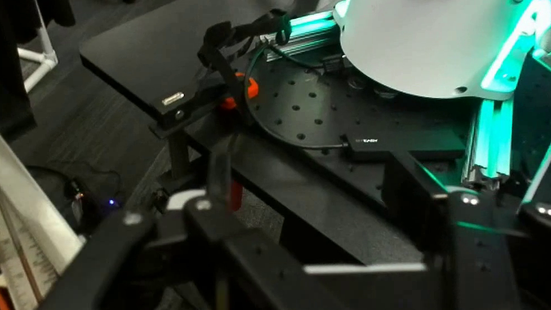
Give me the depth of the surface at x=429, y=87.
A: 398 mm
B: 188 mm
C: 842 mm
A
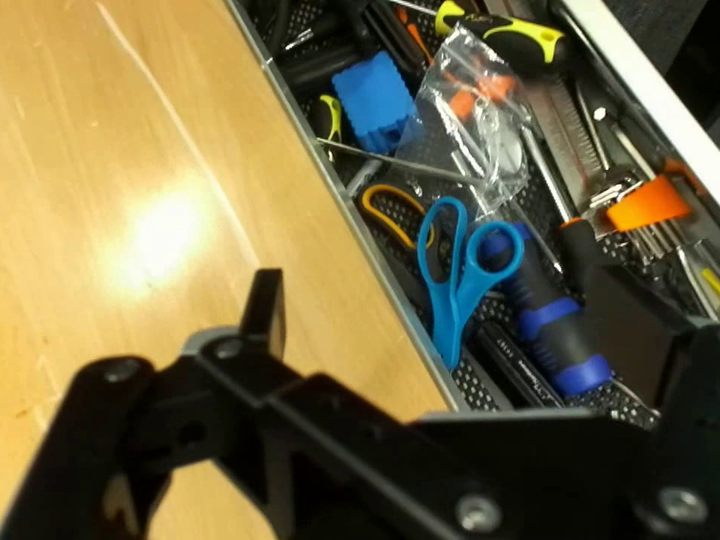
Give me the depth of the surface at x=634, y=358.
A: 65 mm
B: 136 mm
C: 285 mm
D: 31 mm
B
